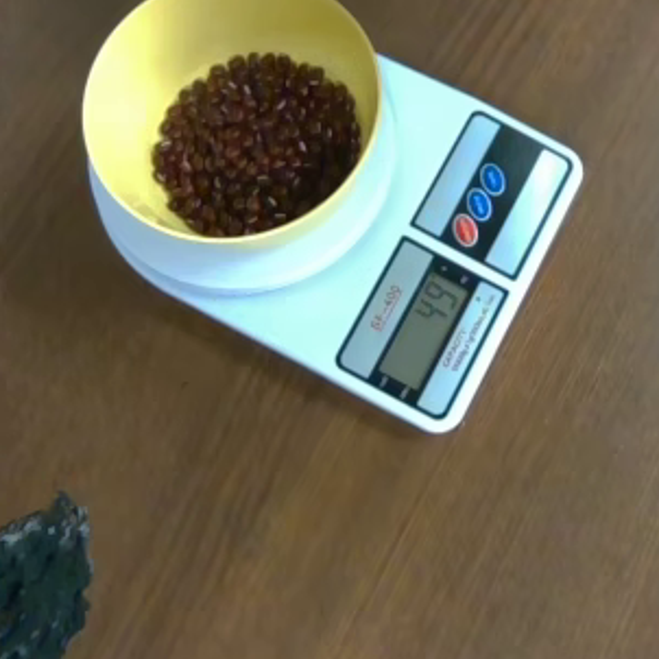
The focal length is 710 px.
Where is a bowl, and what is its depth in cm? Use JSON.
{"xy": [238, 12], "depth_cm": 31.0}
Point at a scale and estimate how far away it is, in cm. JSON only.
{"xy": [393, 313], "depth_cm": 32.3}
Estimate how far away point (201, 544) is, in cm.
32.0
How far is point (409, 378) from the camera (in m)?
0.319
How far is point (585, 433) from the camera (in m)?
0.329
